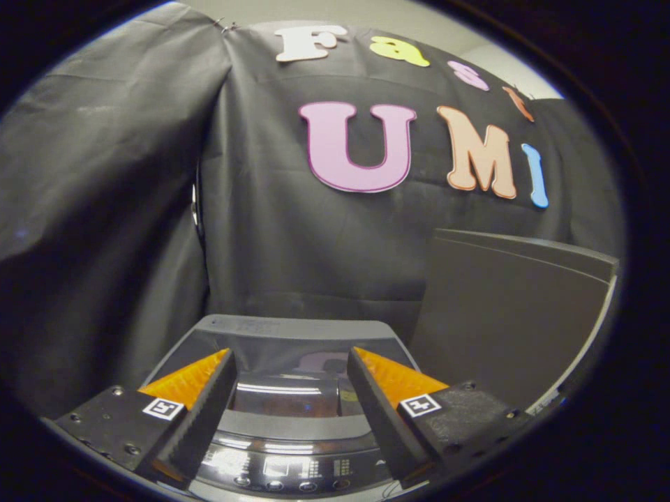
Q: What's the distance to the black cloth wall at 110,209 from the camera position?
A: Approximately 23.6 cm.
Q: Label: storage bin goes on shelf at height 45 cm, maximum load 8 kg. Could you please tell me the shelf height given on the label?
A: 45 cm
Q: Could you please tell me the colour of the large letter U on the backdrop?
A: Purple
Q: So is the point at 351,249 further from the camera than 40 cm, would you say? Write 1 for yes and 0 for no.
A: 1
Q: From where this photo was taken, how far away is the point at 271,227?
A: Approximately 48.5 cm.
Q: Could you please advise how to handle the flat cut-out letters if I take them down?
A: Peel gently, avoid bending them
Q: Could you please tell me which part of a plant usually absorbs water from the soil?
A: The roots
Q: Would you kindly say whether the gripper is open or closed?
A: Open
Q: I'm wondering how far the black cloth wall at 110,209 is from the point at 227,268.
A: Approximately 30.4 cm.
